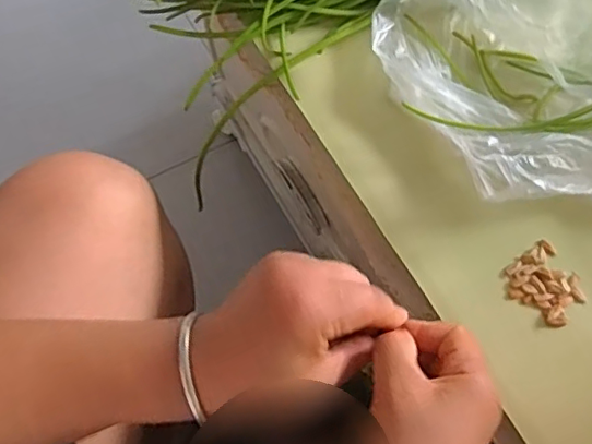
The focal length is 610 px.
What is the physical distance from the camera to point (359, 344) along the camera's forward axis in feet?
1.16

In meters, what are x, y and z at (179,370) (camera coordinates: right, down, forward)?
(-0.060, 0.079, 0.345)

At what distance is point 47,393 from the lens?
1.138ft

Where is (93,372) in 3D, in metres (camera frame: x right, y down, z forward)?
(-0.106, 0.080, 0.350)

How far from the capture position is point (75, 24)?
1.34 m

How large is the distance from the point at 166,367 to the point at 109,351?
3.3 cm

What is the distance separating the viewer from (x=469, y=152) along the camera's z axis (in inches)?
16.67

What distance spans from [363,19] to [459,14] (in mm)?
82

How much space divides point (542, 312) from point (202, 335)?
21.6 cm

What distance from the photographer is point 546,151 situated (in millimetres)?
392

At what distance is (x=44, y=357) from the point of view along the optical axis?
0.36m

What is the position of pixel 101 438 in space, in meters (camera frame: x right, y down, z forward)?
(-0.140, 0.159, 0.482)

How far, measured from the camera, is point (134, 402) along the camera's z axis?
34.6cm

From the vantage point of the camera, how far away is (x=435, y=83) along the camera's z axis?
1.458 feet

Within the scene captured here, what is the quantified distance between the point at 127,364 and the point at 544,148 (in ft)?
0.95

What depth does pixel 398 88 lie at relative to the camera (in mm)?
464
